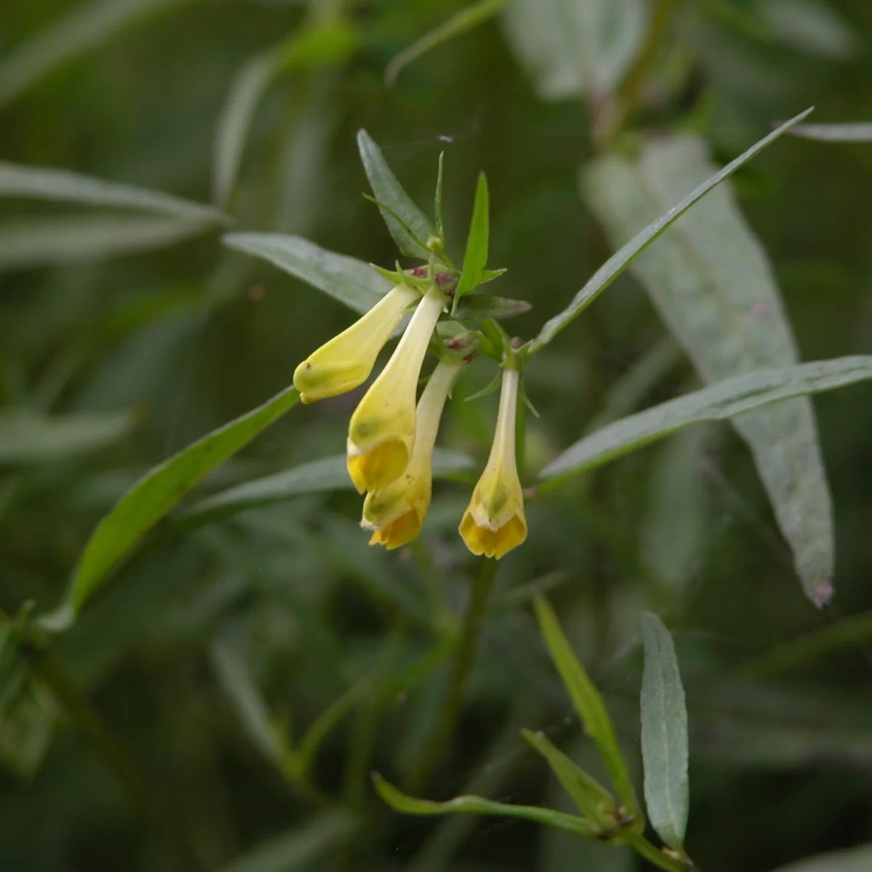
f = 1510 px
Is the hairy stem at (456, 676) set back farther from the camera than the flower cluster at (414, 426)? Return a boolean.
true
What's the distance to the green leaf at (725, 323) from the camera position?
12.6 cm
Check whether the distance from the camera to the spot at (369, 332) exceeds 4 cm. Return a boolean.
true
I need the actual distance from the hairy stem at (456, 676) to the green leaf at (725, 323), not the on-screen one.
3.8 cm
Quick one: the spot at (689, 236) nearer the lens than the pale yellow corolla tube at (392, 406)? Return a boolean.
false
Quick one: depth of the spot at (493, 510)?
10.1 cm
